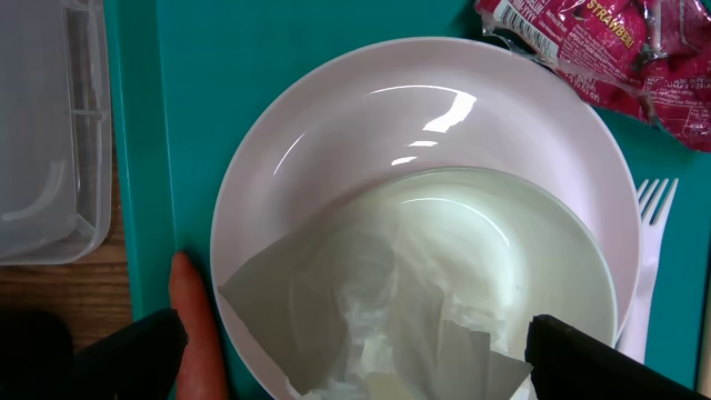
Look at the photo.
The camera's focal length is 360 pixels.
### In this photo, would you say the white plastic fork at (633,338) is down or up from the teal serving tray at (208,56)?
Down.

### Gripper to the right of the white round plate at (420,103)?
No.

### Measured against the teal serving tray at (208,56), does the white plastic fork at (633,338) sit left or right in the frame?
Right.

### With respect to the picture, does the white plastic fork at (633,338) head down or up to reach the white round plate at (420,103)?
Up.

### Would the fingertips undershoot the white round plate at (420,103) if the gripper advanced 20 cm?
No.

